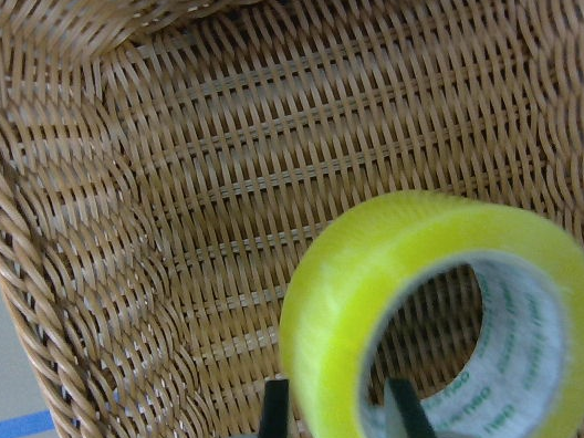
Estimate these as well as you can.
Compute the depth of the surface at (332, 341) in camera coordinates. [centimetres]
Somewhere near 15.6 cm.
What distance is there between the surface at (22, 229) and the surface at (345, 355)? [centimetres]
I'd say 10.7 cm.
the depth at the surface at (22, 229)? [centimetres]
The camera is 16.0 cm from the surface at (22, 229).
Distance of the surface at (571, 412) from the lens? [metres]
Depth: 0.193 m.
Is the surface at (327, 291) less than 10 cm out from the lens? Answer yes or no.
no
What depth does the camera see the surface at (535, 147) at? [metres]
Its depth is about 0.222 m.
